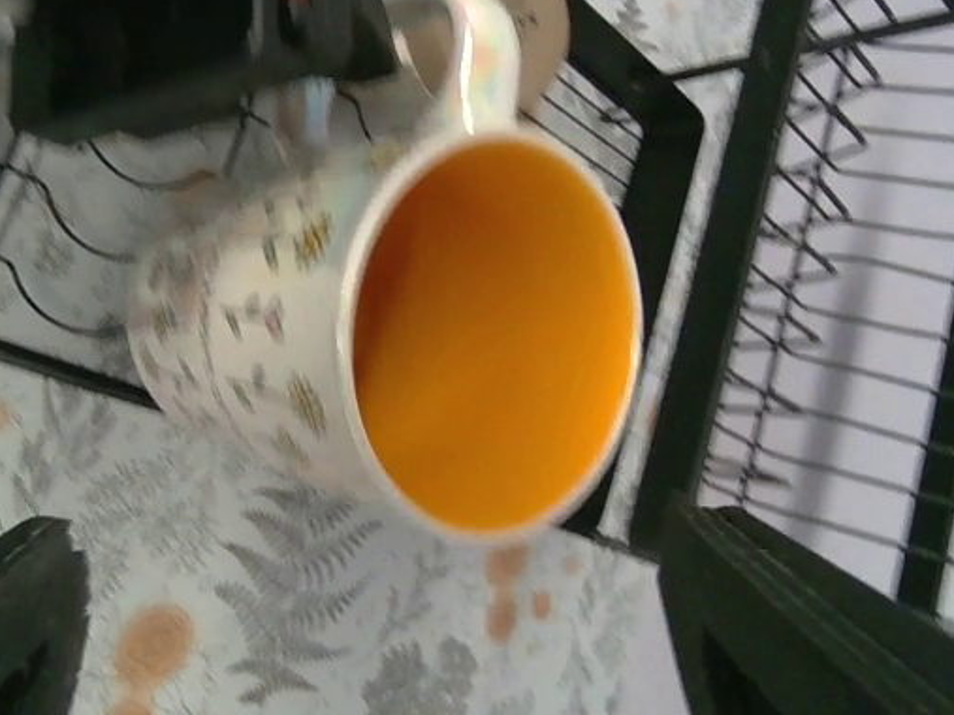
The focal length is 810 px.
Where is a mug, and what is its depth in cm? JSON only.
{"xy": [384, 324], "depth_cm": 25.5}
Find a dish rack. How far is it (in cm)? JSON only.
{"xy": [843, 258], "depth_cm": 59.3}
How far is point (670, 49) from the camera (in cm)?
62.3
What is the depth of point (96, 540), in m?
0.37
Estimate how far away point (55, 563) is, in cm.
8.9
